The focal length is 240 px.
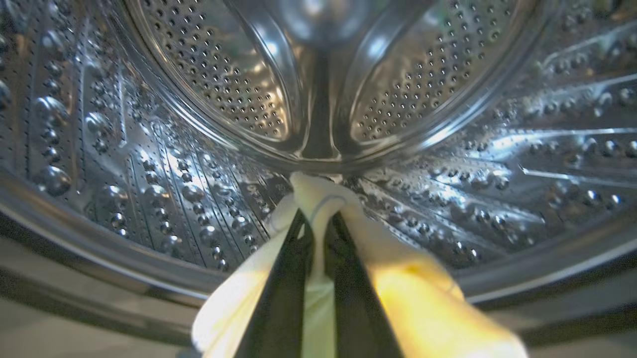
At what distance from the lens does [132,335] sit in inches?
5.00

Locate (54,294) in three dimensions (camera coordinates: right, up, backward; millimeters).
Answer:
(-127, -57, -107)

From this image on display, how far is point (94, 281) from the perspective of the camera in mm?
124

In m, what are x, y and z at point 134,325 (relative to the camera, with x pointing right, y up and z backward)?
(-0.103, -0.084, -0.130)

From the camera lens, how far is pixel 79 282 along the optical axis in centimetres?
11.8

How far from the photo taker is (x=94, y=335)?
0.113 meters

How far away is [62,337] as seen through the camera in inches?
4.01

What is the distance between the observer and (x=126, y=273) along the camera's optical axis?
0.451ft

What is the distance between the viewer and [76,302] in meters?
0.114

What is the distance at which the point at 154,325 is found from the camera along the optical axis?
13.7 cm

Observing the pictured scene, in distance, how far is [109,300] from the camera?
0.125 metres
